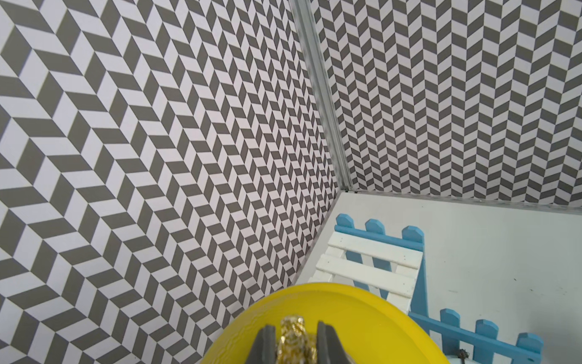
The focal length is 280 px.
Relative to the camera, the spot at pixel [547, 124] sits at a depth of 564 millimeters.
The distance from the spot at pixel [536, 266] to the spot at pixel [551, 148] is 231 millimeters.
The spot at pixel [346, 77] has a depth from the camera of 695 millimeters.
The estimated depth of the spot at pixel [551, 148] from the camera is 589 millimeters.
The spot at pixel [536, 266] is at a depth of 528 millimeters.
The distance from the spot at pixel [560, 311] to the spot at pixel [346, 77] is 566 millimeters.
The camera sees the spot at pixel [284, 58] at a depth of 585 millimeters.
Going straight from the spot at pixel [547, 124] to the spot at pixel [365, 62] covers 366 millimeters.
